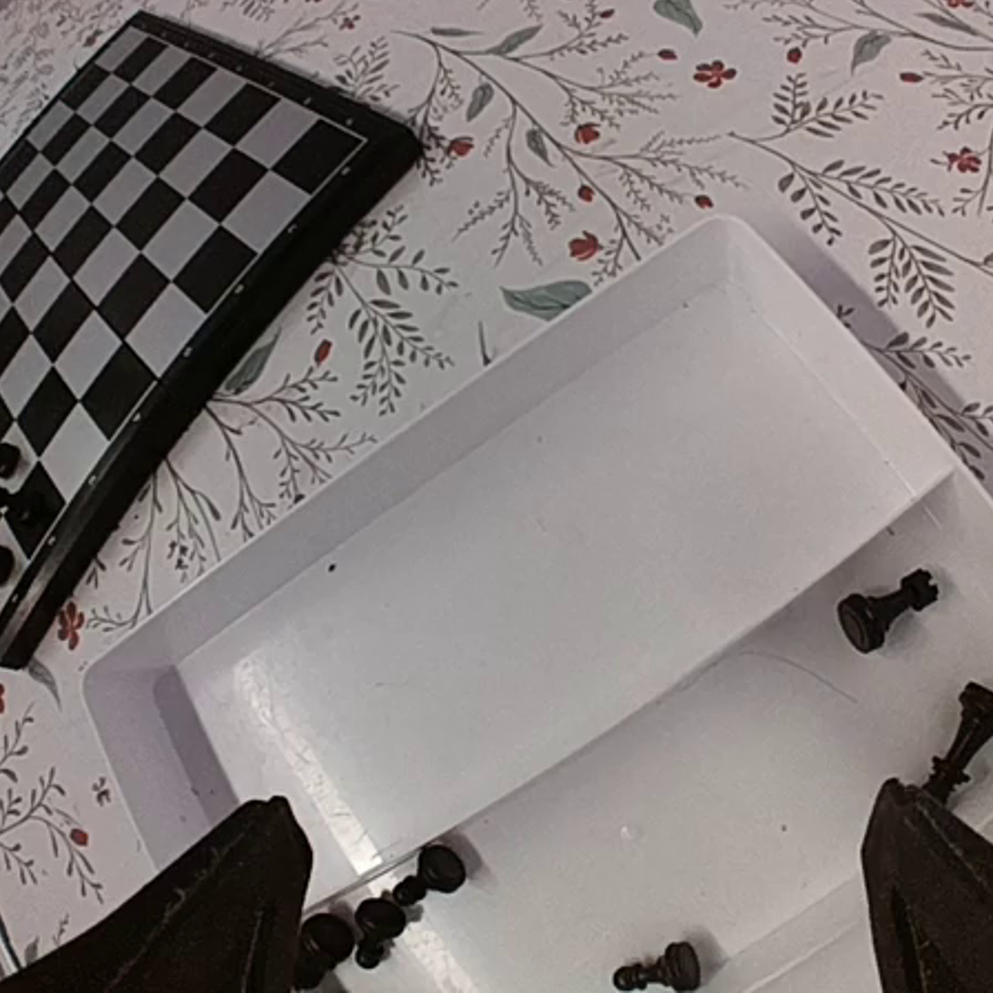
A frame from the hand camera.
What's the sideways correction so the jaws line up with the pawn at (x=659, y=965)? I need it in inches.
Right: 0.9 inches.

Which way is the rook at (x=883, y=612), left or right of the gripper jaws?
Right.

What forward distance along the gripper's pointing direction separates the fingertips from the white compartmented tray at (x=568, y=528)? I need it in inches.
About 5.4 inches.

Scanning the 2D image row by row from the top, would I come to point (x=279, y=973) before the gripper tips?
No.

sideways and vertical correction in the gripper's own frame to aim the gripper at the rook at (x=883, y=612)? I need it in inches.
Right: 3.4 inches and down: 1.4 inches.

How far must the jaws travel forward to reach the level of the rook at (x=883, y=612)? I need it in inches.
About 3.8 inches.

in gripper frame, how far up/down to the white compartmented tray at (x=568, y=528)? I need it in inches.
Down: 1.3 inches.

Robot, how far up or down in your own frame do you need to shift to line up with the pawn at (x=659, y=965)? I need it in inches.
Down: 4.7 inches.

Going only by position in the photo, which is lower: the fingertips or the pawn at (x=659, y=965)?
The pawn at (x=659, y=965).

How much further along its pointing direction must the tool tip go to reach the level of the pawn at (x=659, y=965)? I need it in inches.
About 1.5 inches.

